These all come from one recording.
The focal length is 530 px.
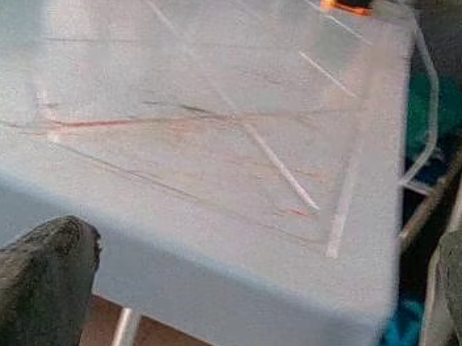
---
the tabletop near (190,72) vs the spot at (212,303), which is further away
The tabletop near (190,72).

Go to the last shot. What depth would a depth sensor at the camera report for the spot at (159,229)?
Approx. 198 millimetres.

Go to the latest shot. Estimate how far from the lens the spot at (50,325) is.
Approx. 77 millimetres.

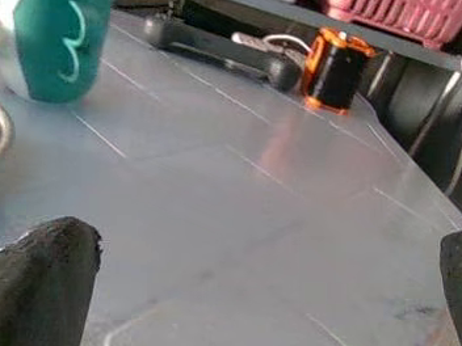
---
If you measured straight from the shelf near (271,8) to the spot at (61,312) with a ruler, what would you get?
Approx. 812 millimetres.

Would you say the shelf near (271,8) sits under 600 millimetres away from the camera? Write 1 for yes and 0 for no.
0

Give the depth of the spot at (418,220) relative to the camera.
Approx. 447 millimetres.

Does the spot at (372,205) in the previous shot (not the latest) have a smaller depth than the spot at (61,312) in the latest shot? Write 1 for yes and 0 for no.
0

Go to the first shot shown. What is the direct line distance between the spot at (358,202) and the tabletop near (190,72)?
Approx. 149 millimetres.

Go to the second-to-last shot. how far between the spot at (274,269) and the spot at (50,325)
Approx. 125 millimetres.

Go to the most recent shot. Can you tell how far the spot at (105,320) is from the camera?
Approx. 223 millimetres.

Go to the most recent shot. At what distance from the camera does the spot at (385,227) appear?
Approx. 408 millimetres.

